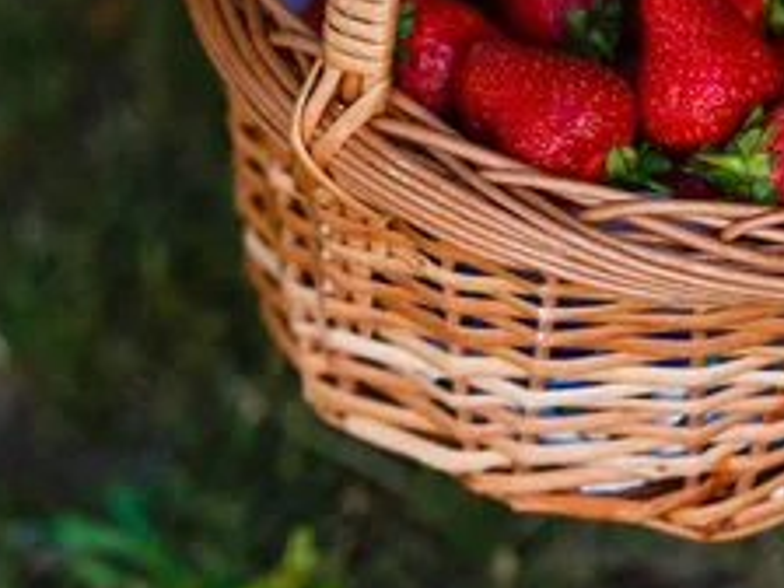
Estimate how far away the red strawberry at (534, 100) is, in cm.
110.1
